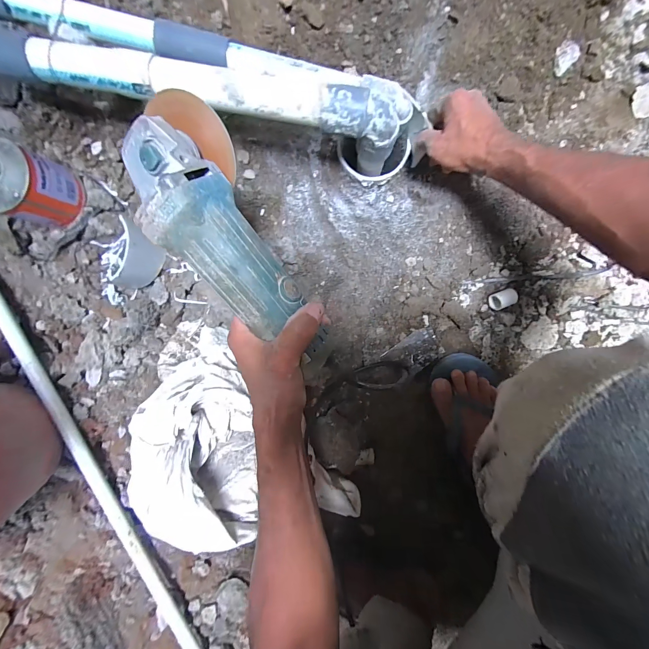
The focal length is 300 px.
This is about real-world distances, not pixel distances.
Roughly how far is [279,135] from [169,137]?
1.051 ft

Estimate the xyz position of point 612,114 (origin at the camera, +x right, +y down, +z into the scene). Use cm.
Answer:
(44.3, -32.2, 46.8)

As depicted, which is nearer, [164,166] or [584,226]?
[164,166]

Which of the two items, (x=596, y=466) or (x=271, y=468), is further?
(x=271, y=468)

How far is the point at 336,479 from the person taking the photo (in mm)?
488

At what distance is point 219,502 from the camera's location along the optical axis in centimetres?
42.8

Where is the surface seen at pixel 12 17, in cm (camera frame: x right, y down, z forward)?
(-38.3, -37.6, 37.3)

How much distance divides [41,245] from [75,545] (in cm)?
53.6

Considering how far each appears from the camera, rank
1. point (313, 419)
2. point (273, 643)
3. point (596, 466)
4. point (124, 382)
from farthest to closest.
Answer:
point (124, 382)
point (313, 419)
point (273, 643)
point (596, 466)

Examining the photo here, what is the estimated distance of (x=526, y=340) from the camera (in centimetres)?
49.7

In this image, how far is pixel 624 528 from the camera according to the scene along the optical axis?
0.310 feet

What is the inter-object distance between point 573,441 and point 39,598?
901mm

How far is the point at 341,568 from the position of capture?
0.53 m

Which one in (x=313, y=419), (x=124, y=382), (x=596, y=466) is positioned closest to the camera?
(x=596, y=466)

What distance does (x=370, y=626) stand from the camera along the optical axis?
421mm

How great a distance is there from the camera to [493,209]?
0.48 m

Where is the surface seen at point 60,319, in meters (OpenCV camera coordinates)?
(-0.461, -0.009, 0.531)

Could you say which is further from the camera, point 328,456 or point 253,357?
point 328,456

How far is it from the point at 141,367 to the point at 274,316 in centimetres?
39.7

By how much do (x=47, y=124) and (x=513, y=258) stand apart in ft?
2.58

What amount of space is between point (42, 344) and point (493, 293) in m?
0.76

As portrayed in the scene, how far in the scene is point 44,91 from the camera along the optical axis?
18.47 inches

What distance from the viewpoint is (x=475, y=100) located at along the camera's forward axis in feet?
1.22
